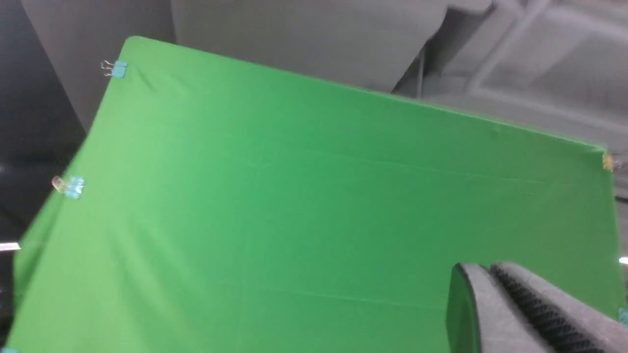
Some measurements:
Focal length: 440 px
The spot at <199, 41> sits 117.0 cm from the camera.
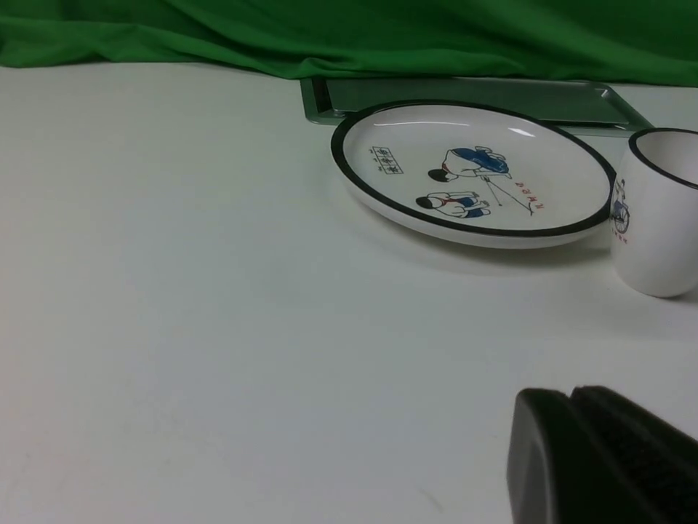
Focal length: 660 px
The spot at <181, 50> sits 57.6 cm from the camera.
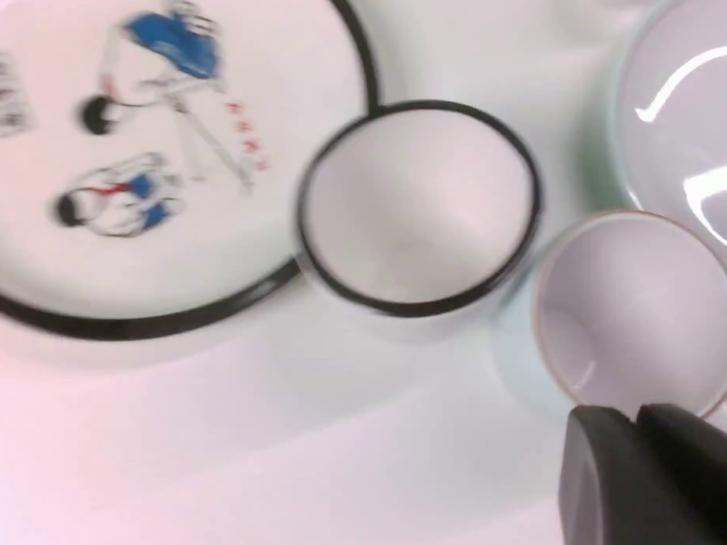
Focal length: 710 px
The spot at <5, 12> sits 28.7 cm from the camera.
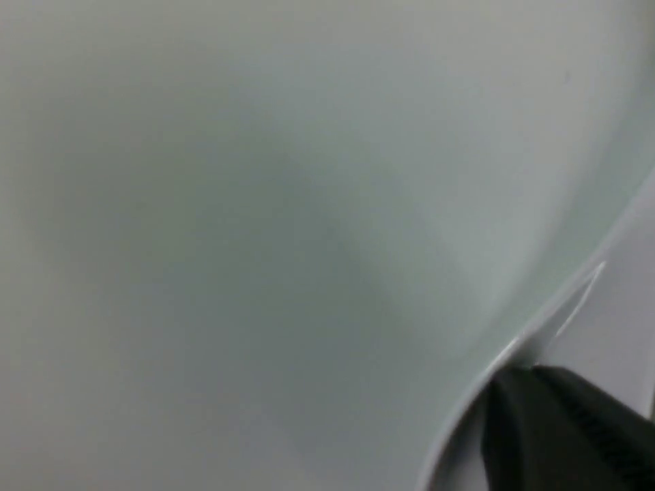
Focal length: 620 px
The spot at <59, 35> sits 11.7 cm from the camera.
